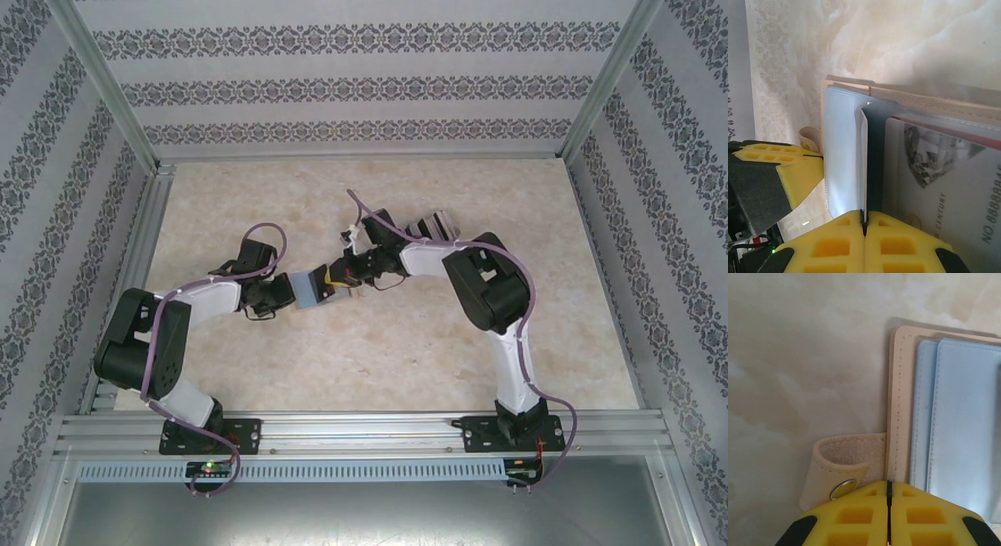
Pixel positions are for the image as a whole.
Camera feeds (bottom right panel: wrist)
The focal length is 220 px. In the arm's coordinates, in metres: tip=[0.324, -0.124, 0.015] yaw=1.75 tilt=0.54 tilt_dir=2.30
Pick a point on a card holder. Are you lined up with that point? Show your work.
Card holder: pixel (899, 404)
Where the gripper would land: (886, 488)
Gap right in the picture ≈ 0.004 m
Gap up in the picture ≈ 0.038 m
Picture right, in the arm's axes = (cos(yaw), sin(yaw)) = (cos(1.75), sin(1.75)) = (-0.178, 0.984)
Picture up, in the arm's axes = (-sin(yaw), cos(yaw)) = (-0.984, -0.178)
Move = gap right * picture right + gap up * picture up = 0.004 * (-0.178, 0.984) + 0.038 * (-0.984, -0.178) = (-0.038, -0.003) m
New position = tip + move = (0.324, -0.124) + (-0.038, -0.003) = (0.286, -0.127) m
Length of the move = sqrt((-0.038)^2 + (-0.003)^2) = 0.038 m
Lined up (within 0.02 m)? 0.038 >= 0.02, so no
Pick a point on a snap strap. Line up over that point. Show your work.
Snap strap: pixel (843, 469)
Where the gripper would land: (886, 488)
Gap right in the picture ≈ -0.021 m
Gap up in the picture ≈ 0.017 m
Picture right, in the arm's axes = (cos(yaw), sin(yaw)) = (cos(1.75), sin(1.75)) = (-0.178, 0.984)
Picture up, in the arm's axes = (-sin(yaw), cos(yaw)) = (-0.984, -0.178)
Move = gap right * picture right + gap up * picture up = -0.021 * (-0.178, 0.984) + 0.017 * (-0.984, -0.178) = (-0.013, -0.024) m
New position = tip + move = (0.324, -0.124) + (-0.013, -0.024) = (0.311, -0.148) m
Length of the move = sqrt((-0.013)^2 + (-0.024)^2) = 0.027 m
Already lined up (within 0.02 m)? 0.027 >= 0.02, so no
